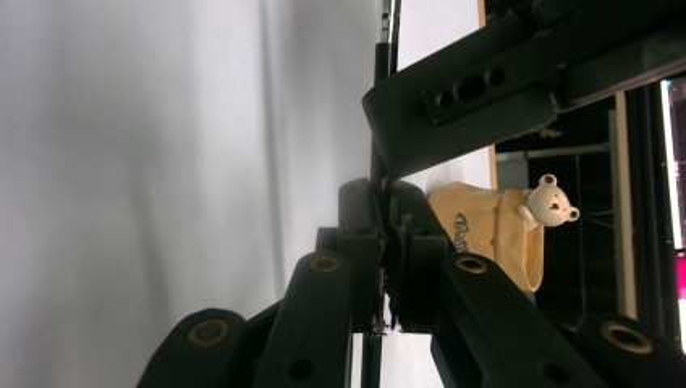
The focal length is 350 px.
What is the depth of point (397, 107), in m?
0.083
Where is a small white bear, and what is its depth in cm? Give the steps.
Pixel: (549, 210)
Opposite edges: (525, 220), (565, 194)
Span in pixels = √((565 - 525)² + (220 - 194)²) = 48 px
Actual span ≈ 3.0 cm
Depth = focal length × actual span / span in pixels = 350 × 3.0 / 48 = 21.9 cm
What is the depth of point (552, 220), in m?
0.234
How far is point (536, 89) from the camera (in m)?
0.069
